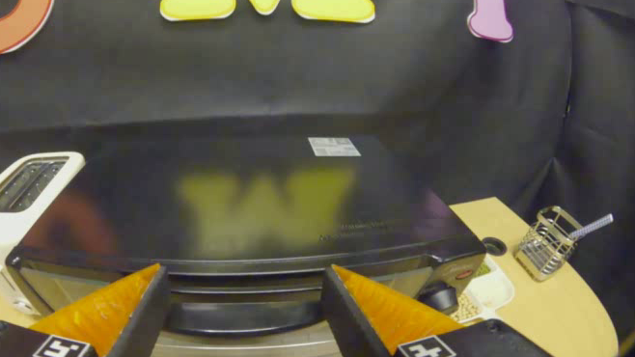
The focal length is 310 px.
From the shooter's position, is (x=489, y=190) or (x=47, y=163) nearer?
(x=47, y=163)

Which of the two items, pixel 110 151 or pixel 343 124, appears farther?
pixel 343 124

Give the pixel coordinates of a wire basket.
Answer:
(547, 241)

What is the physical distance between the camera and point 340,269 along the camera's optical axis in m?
0.15

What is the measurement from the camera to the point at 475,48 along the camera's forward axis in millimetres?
530

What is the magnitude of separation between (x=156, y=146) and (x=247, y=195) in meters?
0.14

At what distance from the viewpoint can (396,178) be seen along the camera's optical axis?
27.1 centimetres

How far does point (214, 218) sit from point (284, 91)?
330 mm

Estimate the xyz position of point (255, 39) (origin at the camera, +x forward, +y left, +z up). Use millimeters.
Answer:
(419, 86, 241)

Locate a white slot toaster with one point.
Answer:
[18, 207]

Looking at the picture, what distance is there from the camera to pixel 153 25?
357 millimetres

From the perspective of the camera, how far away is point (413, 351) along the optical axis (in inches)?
2.93

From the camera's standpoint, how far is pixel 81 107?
1.187 ft

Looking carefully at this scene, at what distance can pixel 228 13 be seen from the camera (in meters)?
0.39

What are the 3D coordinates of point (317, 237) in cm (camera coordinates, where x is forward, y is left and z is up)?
(18.9, -0.1, -4.2)

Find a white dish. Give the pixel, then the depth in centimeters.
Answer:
(488,290), 36.0 centimeters

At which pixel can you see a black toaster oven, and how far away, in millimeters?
[240,207], 208 millimeters

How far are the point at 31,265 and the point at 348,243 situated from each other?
200 mm

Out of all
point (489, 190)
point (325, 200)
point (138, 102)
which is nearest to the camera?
point (325, 200)

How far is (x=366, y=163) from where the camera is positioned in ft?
0.96

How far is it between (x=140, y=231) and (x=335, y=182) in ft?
0.51
